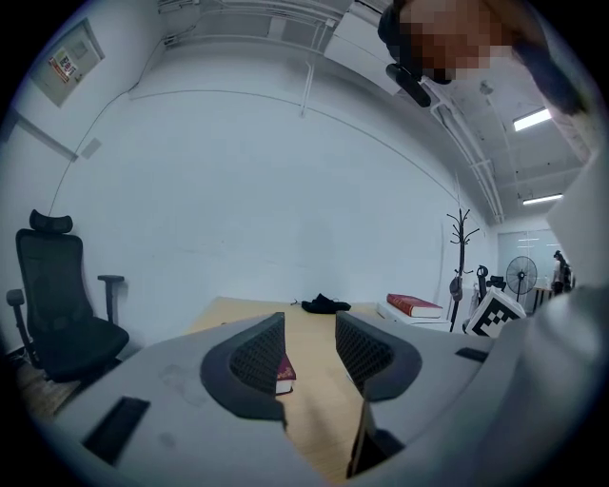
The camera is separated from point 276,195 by 75.3 centimeters.
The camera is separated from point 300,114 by 82.1 centimeters.
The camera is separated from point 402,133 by 118.8 centimeters.
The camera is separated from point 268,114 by 75.2 centimeters.
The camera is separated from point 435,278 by 121.7 centimeters.
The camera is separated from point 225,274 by 65.4 centimeters.
